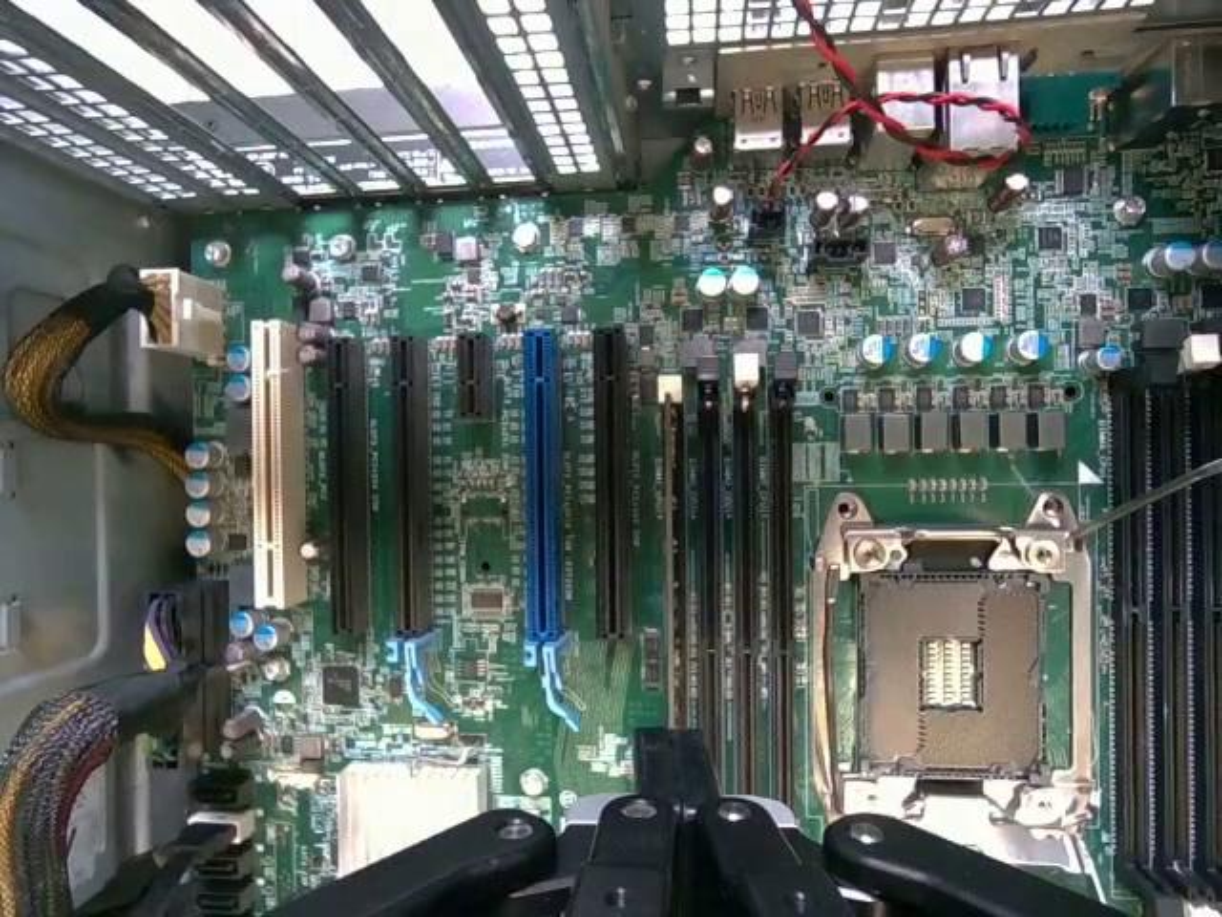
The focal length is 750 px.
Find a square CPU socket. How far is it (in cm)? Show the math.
Location: (951, 707)
Opposite edges: (952, 575), (952, 774)
Span in pixels = 774 − 575 = 199 px
Physical span ≈ 5.7 cm
Depth = focal length × physical span / span in pixels = 750 × 5.7 / 199 = 21.5 cm
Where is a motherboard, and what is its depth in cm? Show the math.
Location: (711, 453)
Opposite edges: (193, 497), (1119, 491)
Span in pixels = √((1119 − 193)² + (497 − 491)²) = 926 px
Physical span ≈ 27.4 cm
Depth = focal length × physical span / span in pixels = 750 × 27.4 / 926 = 22.2 cm
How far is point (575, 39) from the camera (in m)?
0.145
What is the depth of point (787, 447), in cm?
21.5
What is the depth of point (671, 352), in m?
0.224
